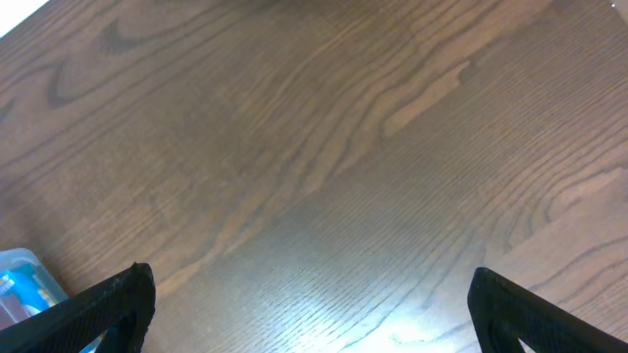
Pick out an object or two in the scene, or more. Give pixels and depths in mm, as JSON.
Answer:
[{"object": "container", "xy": [21, 284], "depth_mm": 336}]

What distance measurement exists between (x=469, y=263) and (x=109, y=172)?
42.0 centimetres

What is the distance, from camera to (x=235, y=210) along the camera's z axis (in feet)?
1.175

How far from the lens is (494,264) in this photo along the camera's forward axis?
35.3 centimetres

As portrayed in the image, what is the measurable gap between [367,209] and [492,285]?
270 millimetres

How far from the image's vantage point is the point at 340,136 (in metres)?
0.352

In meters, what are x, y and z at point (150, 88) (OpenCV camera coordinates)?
(-0.181, -0.098, 0.357)

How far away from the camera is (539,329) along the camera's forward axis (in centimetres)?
6.8

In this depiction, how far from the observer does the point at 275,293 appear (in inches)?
14.17

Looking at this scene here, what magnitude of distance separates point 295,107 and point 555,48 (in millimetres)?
291

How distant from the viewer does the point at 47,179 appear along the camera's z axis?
36.3cm

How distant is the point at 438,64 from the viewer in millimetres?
347

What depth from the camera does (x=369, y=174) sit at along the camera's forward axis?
0.353 metres

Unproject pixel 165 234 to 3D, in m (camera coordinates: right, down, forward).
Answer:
(-0.166, 0.068, 0.361)

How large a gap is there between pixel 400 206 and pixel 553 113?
0.196 meters
